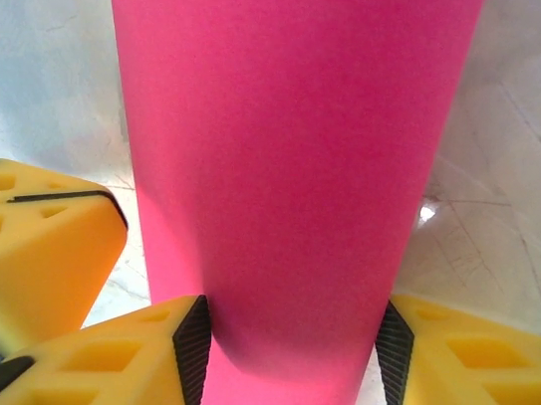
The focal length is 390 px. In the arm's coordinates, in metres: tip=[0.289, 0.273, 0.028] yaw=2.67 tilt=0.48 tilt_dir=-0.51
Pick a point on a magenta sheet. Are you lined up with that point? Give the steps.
Magenta sheet: pixel (293, 57)
Spot straight below the gripper: (291, 315)
Offset right in the picture ≈ 0.004 m
Offset up in the picture ≈ 0.062 m
Picture right, in the arm's axes = (cos(yaw), sin(yaw)) = (cos(2.67), sin(2.67)) = (-0.891, 0.454)
Picture up, in the arm's axes = (-sin(yaw), cos(yaw)) = (-0.454, -0.891)
Move = offset right × picture right + offset up × picture up = 0.004 × (-0.891, 0.454) + 0.062 × (-0.454, -0.891) = (-0.032, -0.053) m
New position = tip + move = (0.289, 0.273) + (-0.032, -0.053) = (0.257, 0.220) m
Distance to move = √((-0.032)² + (-0.053)²) = 0.062 m
Lined up (within 0.02 m)? 0.062 ≥ 0.02, so no
